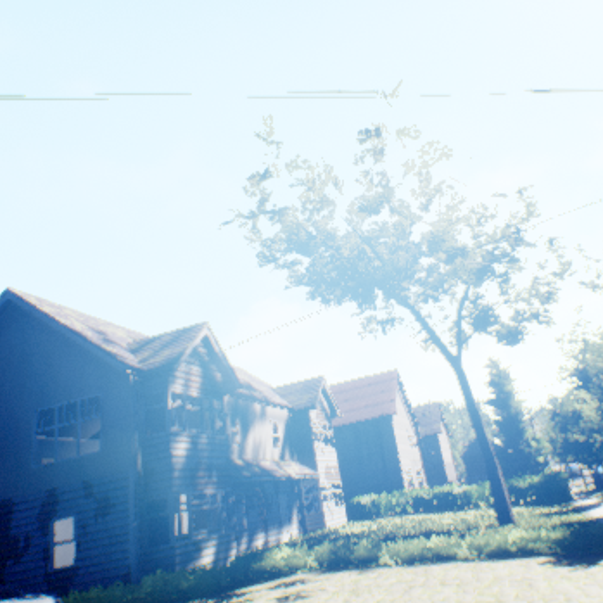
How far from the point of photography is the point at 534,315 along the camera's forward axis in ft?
92.2

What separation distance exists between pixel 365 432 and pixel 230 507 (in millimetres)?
24282

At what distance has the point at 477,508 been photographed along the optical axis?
123 feet

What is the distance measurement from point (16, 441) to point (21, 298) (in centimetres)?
535

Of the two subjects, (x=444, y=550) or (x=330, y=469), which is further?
(x=330, y=469)

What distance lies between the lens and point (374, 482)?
44764 millimetres

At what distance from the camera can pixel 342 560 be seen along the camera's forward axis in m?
18.3

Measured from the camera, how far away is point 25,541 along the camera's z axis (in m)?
20.7

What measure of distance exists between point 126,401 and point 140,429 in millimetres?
1092

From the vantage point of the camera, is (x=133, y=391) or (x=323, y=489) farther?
(x=323, y=489)

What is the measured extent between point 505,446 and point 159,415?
4039 cm

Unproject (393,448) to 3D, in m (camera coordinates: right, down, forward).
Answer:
(7.52, 11.47, 44.87)

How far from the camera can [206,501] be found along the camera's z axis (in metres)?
22.5

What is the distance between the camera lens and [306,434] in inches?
1532

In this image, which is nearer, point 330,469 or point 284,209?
point 284,209

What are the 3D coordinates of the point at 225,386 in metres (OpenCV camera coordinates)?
(-3.14, 3.57, 25.18)

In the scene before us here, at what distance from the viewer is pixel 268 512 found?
28827 mm

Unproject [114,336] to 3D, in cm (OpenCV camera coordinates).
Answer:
(-794, 136, 2544)

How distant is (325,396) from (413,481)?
1517cm

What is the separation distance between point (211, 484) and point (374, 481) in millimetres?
25408

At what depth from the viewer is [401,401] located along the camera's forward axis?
52.1m

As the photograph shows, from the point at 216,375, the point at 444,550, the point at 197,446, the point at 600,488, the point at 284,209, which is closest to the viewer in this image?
the point at 444,550

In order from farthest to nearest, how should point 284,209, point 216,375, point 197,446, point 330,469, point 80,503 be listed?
point 330,469, point 284,209, point 216,375, point 197,446, point 80,503
